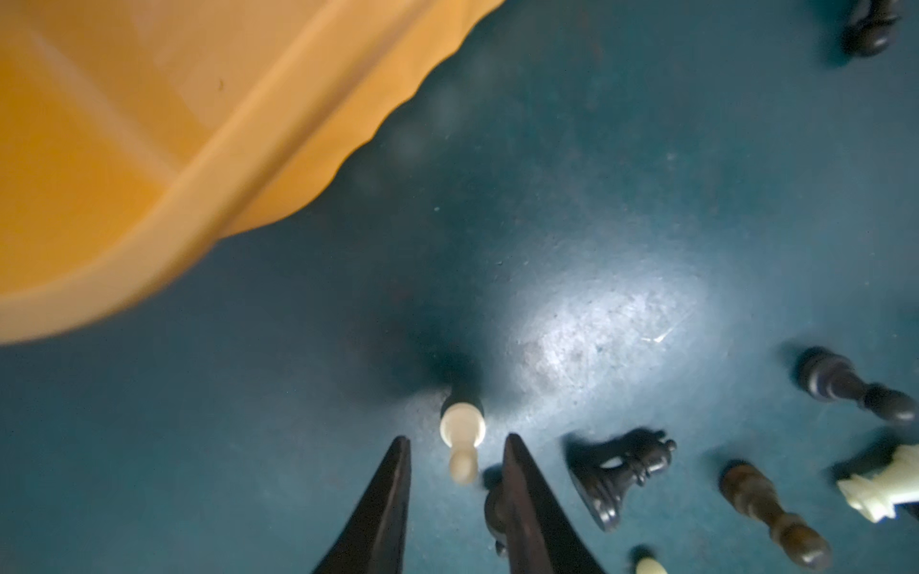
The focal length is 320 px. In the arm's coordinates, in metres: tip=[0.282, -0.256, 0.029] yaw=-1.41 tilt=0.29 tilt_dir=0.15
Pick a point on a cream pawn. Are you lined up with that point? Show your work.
Cream pawn: at (463, 427)
Spot straight below the gripper: (455, 460)
Error right in the image ≈ 0.002 m
Error up in the image ≈ 0.003 m
Image right, in the arm's axes = (cos(yaw), sin(yaw)) = (cos(-1.41), sin(-1.41)) = (0.160, -0.987)
Image up, in the arm's axes = (-sin(yaw), cos(yaw)) = (0.987, 0.160)
Move = error right · image right + error up · image up = 0.002 · (0.160, -0.987) + 0.003 · (0.987, 0.160) = (0.003, -0.001) m
New position = tip + move = (0.282, -0.256) + (0.003, -0.001) = (0.285, -0.257) m
Length of the move = √(0.003² + (-0.001)²) = 0.003 m
Lined up (within 0.02 m)? 0.003 < 0.02, so yes
